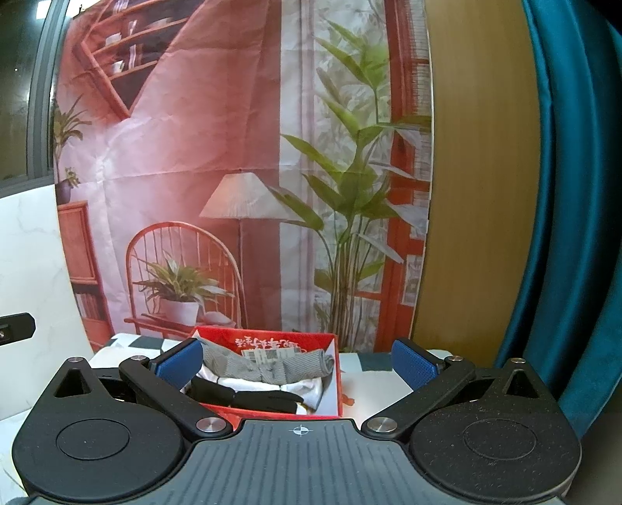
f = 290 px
depth of the surface at (x=313, y=152)
[centimetres] Answer in a sentence.
The surface at (x=313, y=152) sits 67.8 cm from the camera.
From the viewpoint of this shot, is the surface at (x=285, y=339) under 130 cm away? Return a boolean.
true
What's the z-distance of the surface at (x=450, y=87) from the camera (centimetres)? Answer in a sentence.
The estimated depth of the surface at (x=450, y=87) from the camera is 55.0 cm.
I want to know how far the surface at (x=498, y=301) is from the camera. [centimetres] Answer in a sentence.
The surface at (x=498, y=301) sits 61.9 cm from the camera.
am i right that the surface at (x=481, y=334) is further from camera than the surface at (x=539, y=191)
Return a boolean.
true
What's the depth to the surface at (x=159, y=106) (centimetres)? Answer in a sentence.
From the lens, the surface at (x=159, y=106) is about 65.5 cm away.
